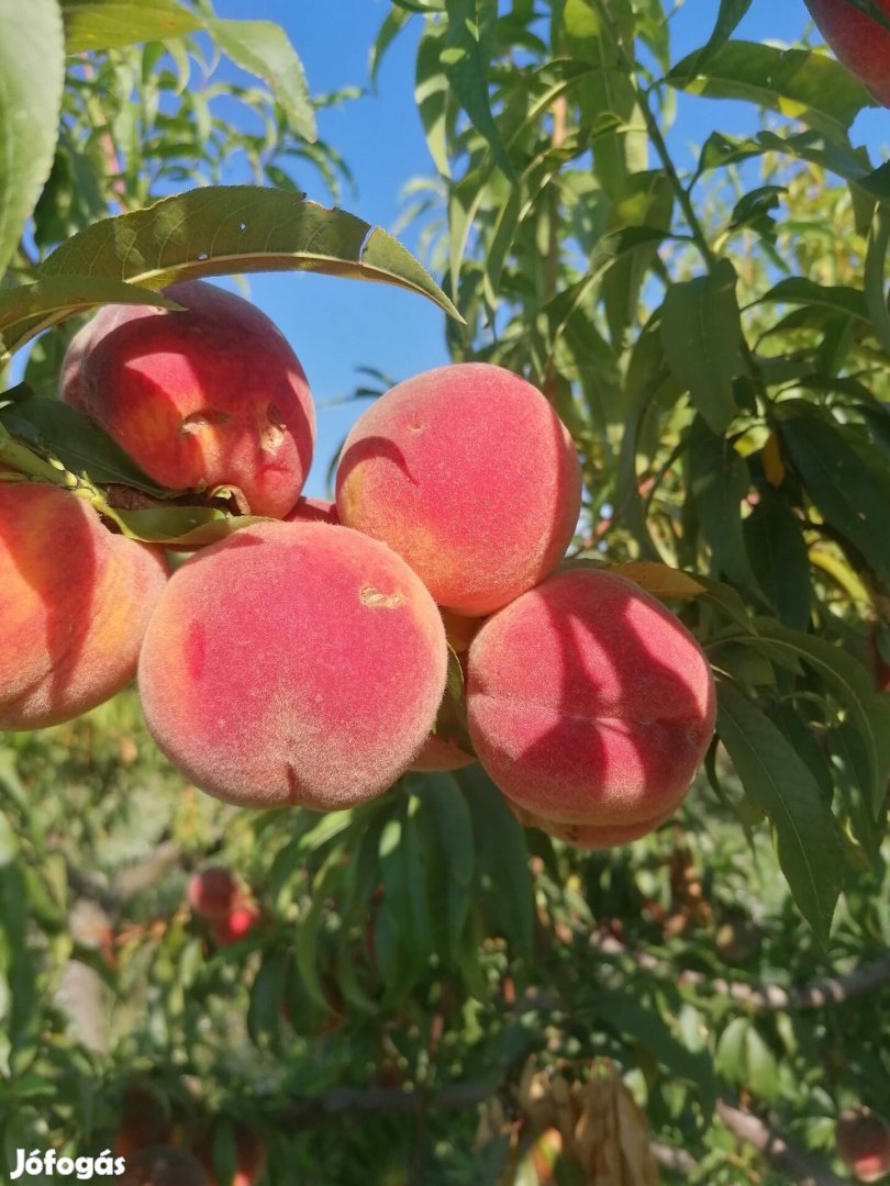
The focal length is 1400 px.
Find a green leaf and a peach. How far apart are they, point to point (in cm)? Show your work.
Green leaf: pixel (237, 242), depth ≈ 33.6 cm
Peach: pixel (293, 667), depth ≈ 33.6 cm
Gap in the image plane ≈ 10.2 cm
Depth gap = 33.6 - 33.6 = 0.0 cm
Total distance = sqrt(gap in the image plane^2 + depth gap^2) = sqrt(10.2^2 + 0.0^2) = 10.2 cm
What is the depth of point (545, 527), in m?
0.389
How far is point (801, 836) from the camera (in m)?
0.427
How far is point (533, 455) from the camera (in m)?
0.390
